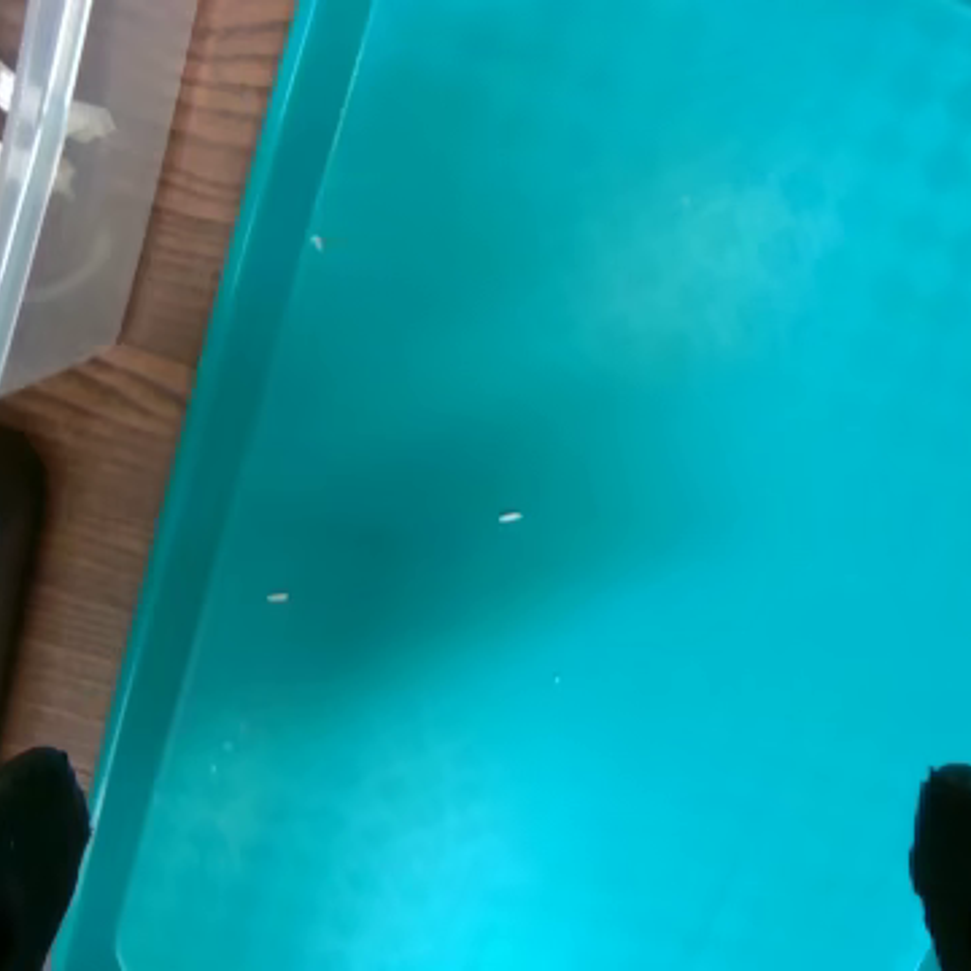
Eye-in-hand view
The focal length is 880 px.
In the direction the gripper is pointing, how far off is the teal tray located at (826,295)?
about 0.181 m
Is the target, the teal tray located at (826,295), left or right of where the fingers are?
right
